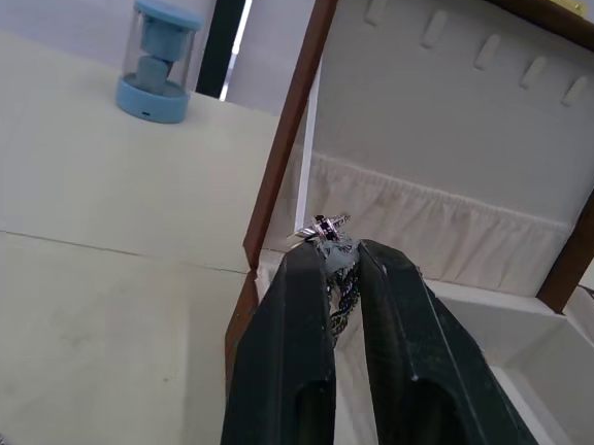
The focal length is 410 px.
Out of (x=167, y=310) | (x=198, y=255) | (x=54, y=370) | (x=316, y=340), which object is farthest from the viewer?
(x=198, y=255)

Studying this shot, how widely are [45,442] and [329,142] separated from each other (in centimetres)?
18.4

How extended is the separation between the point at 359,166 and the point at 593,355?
7.55 inches

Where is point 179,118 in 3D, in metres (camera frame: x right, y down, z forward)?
(-0.139, -0.124, 0.484)

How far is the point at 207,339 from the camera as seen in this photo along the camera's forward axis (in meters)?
0.23

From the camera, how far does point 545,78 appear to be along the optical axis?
0.23 metres

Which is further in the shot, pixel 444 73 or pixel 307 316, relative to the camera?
pixel 444 73

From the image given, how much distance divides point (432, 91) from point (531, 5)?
0.206ft

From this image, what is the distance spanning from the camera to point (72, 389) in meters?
0.18

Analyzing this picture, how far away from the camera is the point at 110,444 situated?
17.0 cm

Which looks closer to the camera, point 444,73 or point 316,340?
point 316,340

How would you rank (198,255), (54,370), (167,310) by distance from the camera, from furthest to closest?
(198,255)
(167,310)
(54,370)

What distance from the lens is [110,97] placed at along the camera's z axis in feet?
1.58

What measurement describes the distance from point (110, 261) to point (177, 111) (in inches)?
10.48

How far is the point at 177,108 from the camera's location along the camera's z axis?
0.47 meters

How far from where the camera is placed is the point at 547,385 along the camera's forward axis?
0.27 meters

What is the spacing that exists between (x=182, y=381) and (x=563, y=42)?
0.28 m

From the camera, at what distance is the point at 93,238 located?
0.27 meters

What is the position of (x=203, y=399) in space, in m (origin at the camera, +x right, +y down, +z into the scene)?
(-0.046, 0.087, 0.201)

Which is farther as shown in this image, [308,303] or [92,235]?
[92,235]

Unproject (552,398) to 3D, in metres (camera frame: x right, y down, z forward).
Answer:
(0.169, 0.116, 0.266)

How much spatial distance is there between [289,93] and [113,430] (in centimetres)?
17.1

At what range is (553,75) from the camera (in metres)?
0.23
